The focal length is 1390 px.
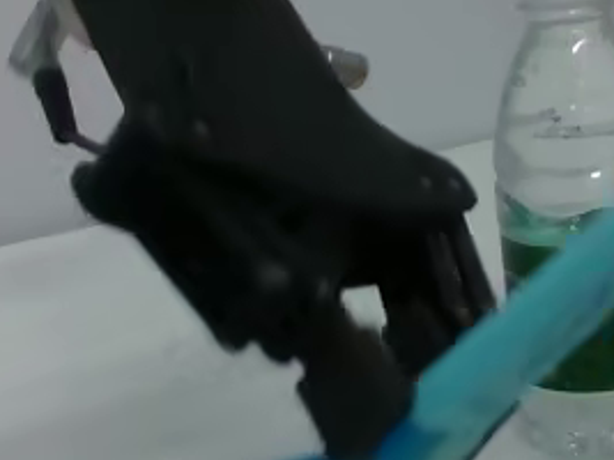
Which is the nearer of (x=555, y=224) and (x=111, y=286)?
(x=555, y=224)

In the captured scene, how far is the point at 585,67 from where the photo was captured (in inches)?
17.77

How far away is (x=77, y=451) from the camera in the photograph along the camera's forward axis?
1.817 ft

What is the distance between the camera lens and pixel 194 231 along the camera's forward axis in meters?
0.310

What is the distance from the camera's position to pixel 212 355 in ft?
2.078

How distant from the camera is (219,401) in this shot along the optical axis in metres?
0.583

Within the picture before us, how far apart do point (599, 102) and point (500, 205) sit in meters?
0.052

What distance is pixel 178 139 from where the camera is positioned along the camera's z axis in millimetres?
307

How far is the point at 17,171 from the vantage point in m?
0.861

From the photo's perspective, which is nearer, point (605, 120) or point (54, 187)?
point (605, 120)

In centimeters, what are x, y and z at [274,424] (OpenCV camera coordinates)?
(-1.3, 7.7, 55.2)

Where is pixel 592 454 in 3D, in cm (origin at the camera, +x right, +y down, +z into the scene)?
(9.9, 7.8, 47.9)

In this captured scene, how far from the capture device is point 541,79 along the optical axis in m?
0.455

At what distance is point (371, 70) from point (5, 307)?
301mm

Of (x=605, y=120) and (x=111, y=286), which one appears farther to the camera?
(x=111, y=286)

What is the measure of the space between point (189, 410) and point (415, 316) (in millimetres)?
257

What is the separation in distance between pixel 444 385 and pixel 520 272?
17.8cm

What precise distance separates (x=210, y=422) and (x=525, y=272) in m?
0.159

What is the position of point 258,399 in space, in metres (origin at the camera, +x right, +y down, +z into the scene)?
(-0.020, 0.070, 0.580)

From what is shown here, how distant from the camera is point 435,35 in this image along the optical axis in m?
0.920

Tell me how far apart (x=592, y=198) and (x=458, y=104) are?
1.616 feet
